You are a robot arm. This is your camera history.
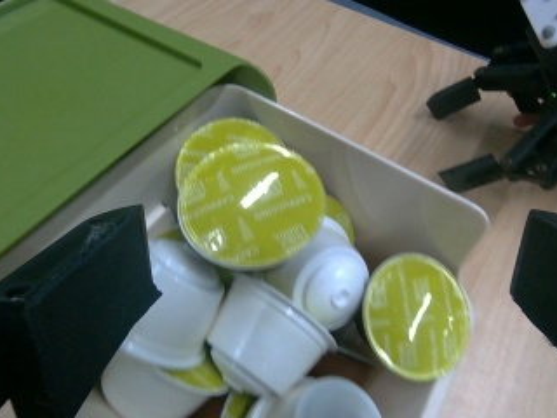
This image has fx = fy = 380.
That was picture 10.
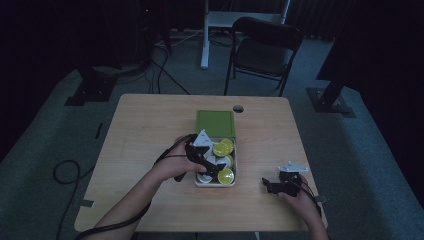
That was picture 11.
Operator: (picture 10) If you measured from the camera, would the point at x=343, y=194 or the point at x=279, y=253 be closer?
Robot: I'd say the point at x=279, y=253.
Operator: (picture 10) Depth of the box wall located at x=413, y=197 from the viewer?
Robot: Maybe 0.155 metres.
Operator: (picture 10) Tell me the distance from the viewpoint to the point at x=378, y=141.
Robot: Roughly 0.312 metres from the viewpoint.
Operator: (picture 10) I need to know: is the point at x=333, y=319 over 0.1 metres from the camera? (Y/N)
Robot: Y.
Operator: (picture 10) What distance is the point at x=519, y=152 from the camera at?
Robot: 0.236 metres.
